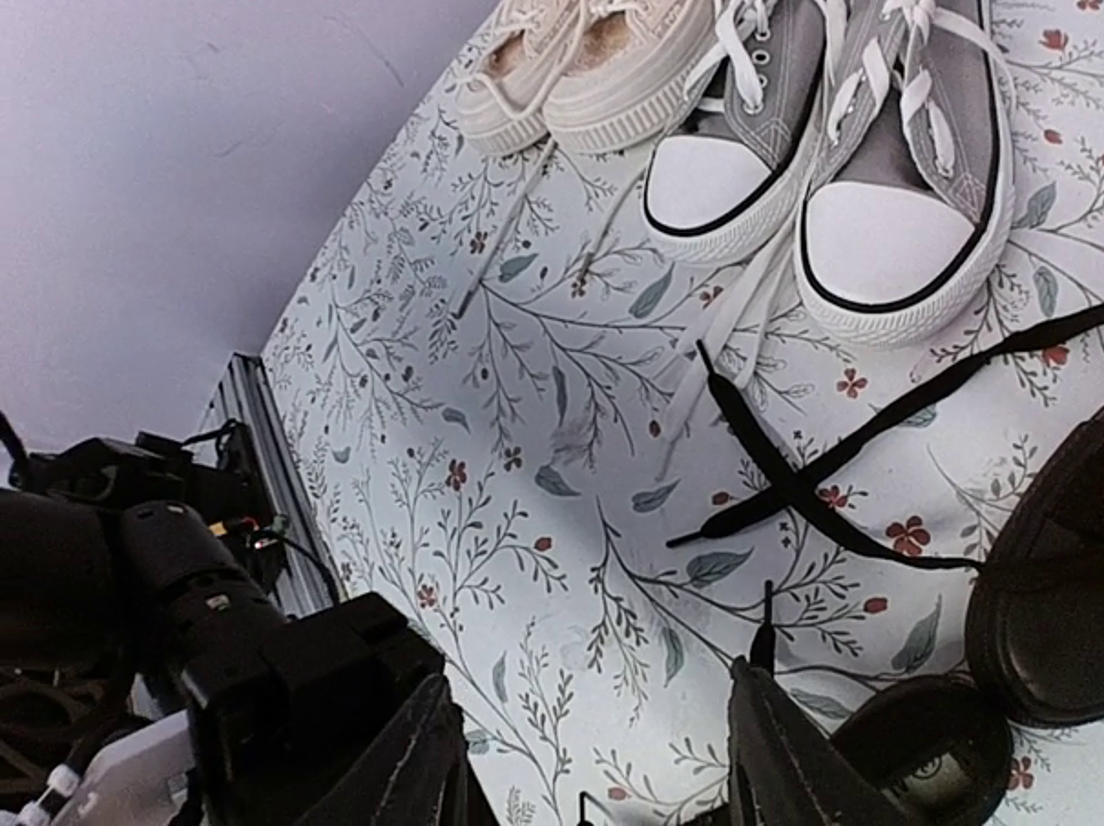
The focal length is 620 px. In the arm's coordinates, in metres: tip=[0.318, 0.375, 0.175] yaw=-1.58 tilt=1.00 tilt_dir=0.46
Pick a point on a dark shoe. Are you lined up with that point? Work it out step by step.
Dark shoe: pixel (1072, 651)
Going straight down, the gripper lands at: (835, 647)
Gap right in the image ≈ 0.087 m
Gap up in the image ≈ -0.011 m
Image right, in the arm's axes = (cos(yaw), sin(yaw)) = (cos(-1.58), sin(-1.58)) = (-0.009, -1.000)
Image up, in the arm's axes = (-sin(yaw), cos(yaw)) = (1.000, -0.009)
Move = gap right · image right + gap up · image up = 0.087 · (-0.009, -1.000) + (-0.011) · (1.000, -0.009) = (-0.012, -0.087) m
Goal = tip + move = (0.318, 0.375) + (-0.012, -0.087) = (0.306, 0.288) m
Distance to move = √((-0.012)² + (-0.087)²) = 0.088 m
Lined up (within 0.02 m)? 0.088 ≥ 0.02, so no
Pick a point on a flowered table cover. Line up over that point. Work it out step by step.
Flowered table cover: pixel (480, 453)
Going straight down, the gripper lands at: (835, 647)
Gap right in the image ≈ -0.191 m
Gap up in the image ≈ 0.117 m
Image right, in the arm's axes = (cos(yaw), sin(yaw)) = (cos(-1.58), sin(-1.58)) = (-0.009, -1.000)
Image up, in the arm's axes = (-sin(yaw), cos(yaw)) = (1.000, -0.009)
Move = gap right · image right + gap up · image up = -0.191 · (-0.009, -1.000) + 0.117 · (1.000, -0.009) = (0.119, 0.190) m
Goal = tip + move = (0.318, 0.375) + (0.119, 0.190) = (0.437, 0.565) m
Distance to move = √(0.119² + 0.190²) = 0.224 m
Lined up already (within 0.02 m)? 0.224 ≥ 0.02, so no
